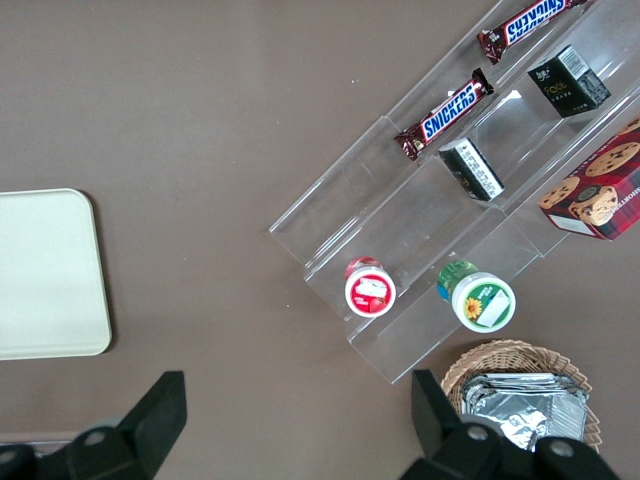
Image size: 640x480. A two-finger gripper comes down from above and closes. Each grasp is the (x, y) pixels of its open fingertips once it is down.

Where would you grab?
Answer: [[337, 295], [399, 275]]

